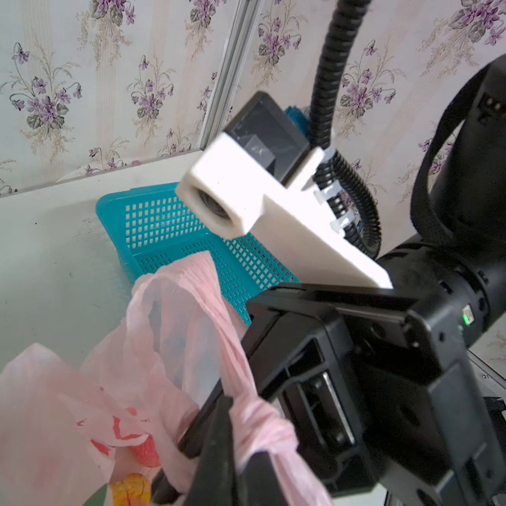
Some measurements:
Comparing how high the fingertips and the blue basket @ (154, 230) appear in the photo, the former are lower.
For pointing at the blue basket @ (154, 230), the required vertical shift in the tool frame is down.
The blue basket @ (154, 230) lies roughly 43.1 cm from the fingertips.
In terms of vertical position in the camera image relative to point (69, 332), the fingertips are further down.
